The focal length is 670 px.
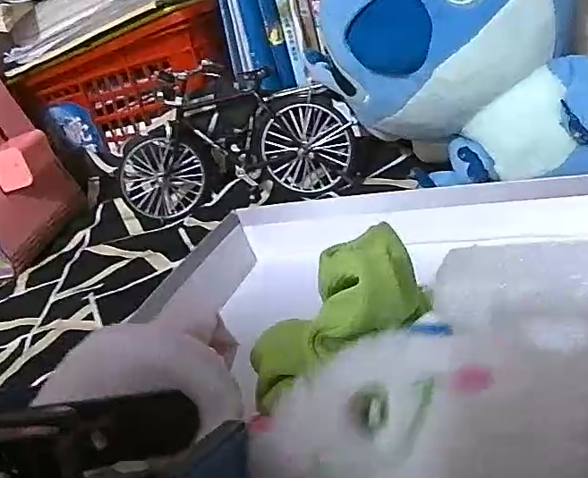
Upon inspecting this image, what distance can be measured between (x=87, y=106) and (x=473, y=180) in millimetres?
372

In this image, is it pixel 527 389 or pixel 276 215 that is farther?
pixel 276 215

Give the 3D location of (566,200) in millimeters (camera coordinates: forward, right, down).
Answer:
(287, 124, -19)

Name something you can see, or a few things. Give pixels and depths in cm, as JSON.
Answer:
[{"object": "fluffy white plush toy", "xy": [435, 417], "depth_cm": 13.4}]

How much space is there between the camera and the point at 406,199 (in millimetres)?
325

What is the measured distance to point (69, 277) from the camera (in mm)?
463

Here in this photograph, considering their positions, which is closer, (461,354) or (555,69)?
(461,354)

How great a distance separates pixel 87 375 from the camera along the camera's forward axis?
195 millimetres

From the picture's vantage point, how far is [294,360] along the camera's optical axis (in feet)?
0.643

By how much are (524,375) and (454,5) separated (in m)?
0.209

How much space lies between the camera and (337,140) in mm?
447

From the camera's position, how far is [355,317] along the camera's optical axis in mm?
193

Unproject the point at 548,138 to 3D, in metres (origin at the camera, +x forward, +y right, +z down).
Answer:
(0.308, 0.123, -0.051)

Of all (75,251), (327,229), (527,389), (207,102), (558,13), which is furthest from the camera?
(75,251)

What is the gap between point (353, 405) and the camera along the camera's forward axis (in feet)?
0.469

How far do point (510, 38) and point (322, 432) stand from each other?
22.7 centimetres

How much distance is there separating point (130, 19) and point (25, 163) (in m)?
0.134

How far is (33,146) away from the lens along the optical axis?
0.495m
